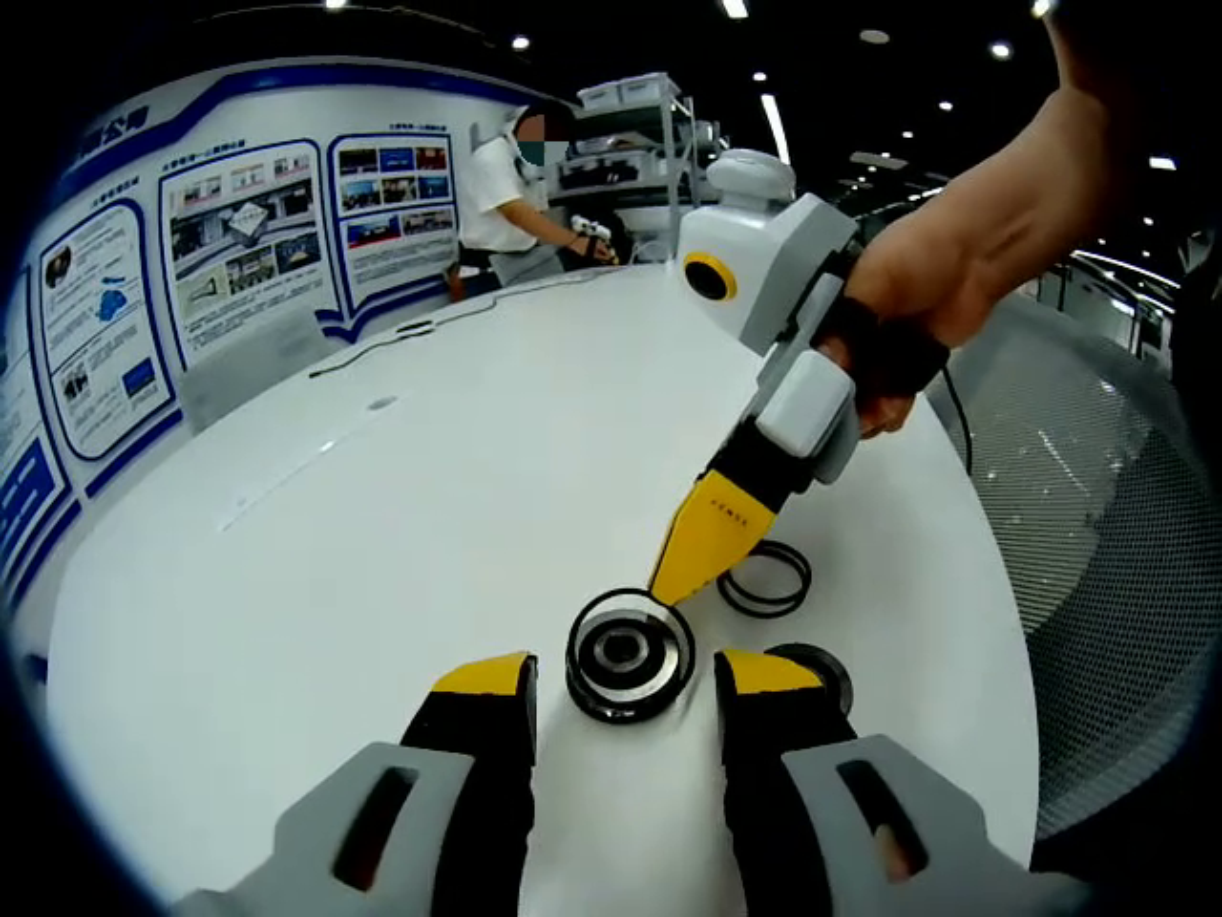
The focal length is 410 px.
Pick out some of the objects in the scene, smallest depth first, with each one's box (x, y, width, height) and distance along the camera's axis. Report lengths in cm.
- black rubber ring: [766, 642, 87, 74]; 11.3 cm
- black rubber ring: [565, 586, 132, 138]; 12.8 cm
- black rubber ring: [716, 541, 97, 78]; 17.5 cm
- white storage bin: [559, 151, 107, 38]; 197.8 cm

